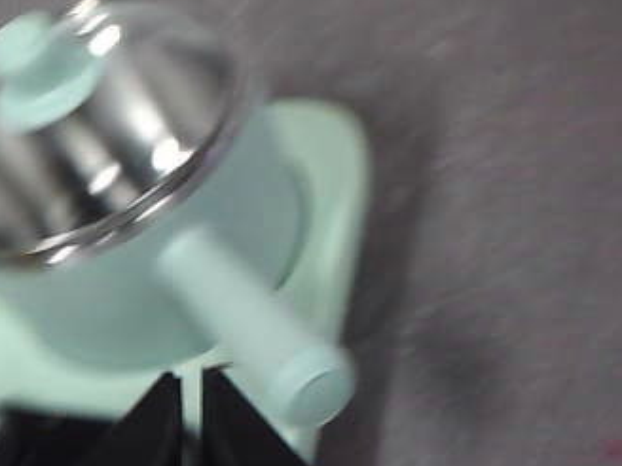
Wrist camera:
Along the approach direction, how far must the gripper still advance to reach the steamer at pixel (152,264)? No need to be exact. Tell me briefly.
Answer:
Roughly 18 centimetres ahead of the tips.
Gripper aimed at the steamer at pixel (152,264), within 3 centimetres?
Answer:
no
